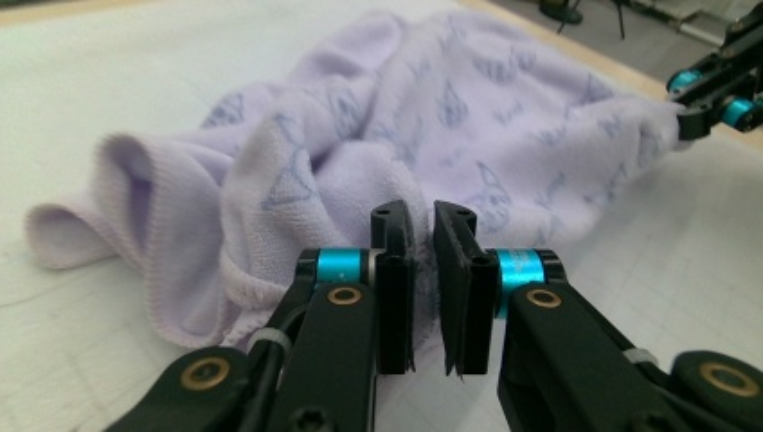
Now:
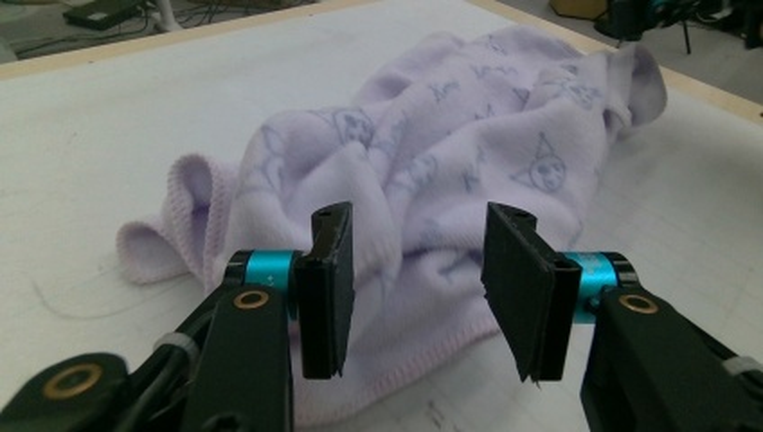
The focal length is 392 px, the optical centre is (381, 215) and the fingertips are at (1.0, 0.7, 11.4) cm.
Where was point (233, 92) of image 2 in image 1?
[160, 67]
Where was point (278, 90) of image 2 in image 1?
[209, 66]
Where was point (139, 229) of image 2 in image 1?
[53, 212]
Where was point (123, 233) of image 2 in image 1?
[33, 216]
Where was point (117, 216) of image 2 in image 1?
[22, 198]
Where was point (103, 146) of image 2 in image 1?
[7, 124]
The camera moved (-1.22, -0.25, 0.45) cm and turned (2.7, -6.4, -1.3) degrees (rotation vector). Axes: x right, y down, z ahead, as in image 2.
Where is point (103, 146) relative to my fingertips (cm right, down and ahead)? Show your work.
In image 1: (7, 124)
Lens distortion: small
Corrected for the turn = (7, 124) rotated by (-2.7, 6.4, 1.3) degrees = (88, 143)
Shift in x = 88 - 103 = -15 px
Pixels from centre = 88 - 381 = -293 px
Depth = (focal length * move right - pixels from centre * move ahead) / shift = (392 * (-1.22) - (-293) * 0.45) / (-15) = (-478.24 - (-131.85)) / (-15) = -346.39 / (-15) = 23.1 cm
Right of the camera ~ -16.6 cm
Down from the camera ~ -4.1 cm
From the fingertips = (right, down, depth) - fingertips = (-16.6, -4.1, 23.1) - (1.0, 0.7, 11.4) = (-17.6, -4.8, 11.7) cm
Is that point where the fingertips would close? no
